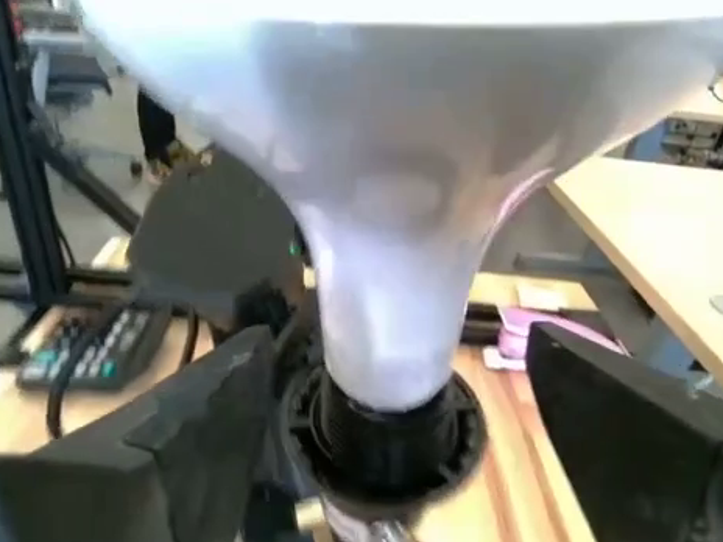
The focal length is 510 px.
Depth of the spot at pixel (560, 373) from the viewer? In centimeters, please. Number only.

9

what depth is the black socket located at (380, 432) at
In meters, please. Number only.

0.13

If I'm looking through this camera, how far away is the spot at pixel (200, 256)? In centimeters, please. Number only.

19

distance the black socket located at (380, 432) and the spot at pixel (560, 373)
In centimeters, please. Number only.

6

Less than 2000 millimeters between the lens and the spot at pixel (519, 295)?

yes

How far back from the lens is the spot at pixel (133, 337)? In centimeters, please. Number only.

57

